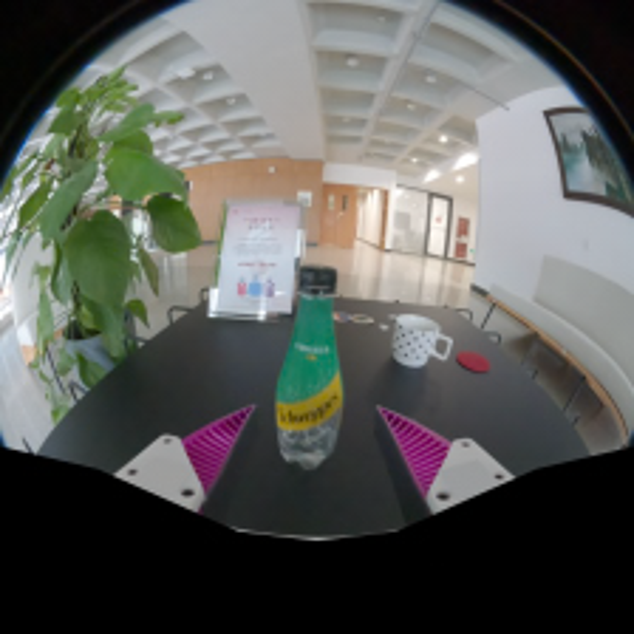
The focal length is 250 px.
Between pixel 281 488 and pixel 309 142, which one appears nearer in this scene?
pixel 281 488

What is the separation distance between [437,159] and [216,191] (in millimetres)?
6772

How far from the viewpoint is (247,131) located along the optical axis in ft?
14.331

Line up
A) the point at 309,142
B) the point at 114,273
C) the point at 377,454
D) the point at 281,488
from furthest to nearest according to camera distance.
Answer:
1. the point at 309,142
2. the point at 114,273
3. the point at 377,454
4. the point at 281,488

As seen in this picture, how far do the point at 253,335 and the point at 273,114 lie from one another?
4.673 m

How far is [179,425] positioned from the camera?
0.863 feet

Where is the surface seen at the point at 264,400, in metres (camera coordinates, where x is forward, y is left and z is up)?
(0.341, 0.077, -0.123)

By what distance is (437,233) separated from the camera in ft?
23.444

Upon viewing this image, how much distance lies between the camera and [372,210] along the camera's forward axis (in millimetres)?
7072

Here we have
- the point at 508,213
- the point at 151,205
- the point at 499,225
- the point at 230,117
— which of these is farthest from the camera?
the point at 230,117

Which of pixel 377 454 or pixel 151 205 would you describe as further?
pixel 151 205

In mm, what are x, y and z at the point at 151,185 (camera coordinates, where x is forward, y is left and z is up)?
(339, 316, 250)

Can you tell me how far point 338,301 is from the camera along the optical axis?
83.3cm

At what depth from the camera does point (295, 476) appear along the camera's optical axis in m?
0.222

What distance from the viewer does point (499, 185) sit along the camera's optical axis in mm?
2266

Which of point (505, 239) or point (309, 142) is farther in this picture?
point (309, 142)

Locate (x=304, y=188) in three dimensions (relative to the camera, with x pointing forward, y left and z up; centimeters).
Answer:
(682.1, 39.7, 389.3)

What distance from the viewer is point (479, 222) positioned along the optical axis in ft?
9.724

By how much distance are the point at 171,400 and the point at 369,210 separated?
7789 millimetres

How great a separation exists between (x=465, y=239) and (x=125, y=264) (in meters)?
9.031

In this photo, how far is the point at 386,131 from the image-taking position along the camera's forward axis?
13.895 feet

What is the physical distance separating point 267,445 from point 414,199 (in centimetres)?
832.7

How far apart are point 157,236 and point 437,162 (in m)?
7.174
